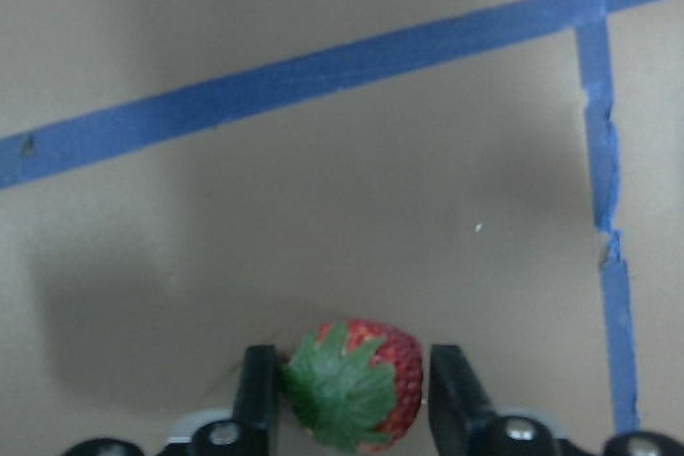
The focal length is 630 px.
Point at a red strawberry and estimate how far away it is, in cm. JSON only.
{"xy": [352, 378], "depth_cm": 14.4}
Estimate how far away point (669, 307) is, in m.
0.19
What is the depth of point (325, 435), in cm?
14.7
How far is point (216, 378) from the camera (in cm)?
15.2
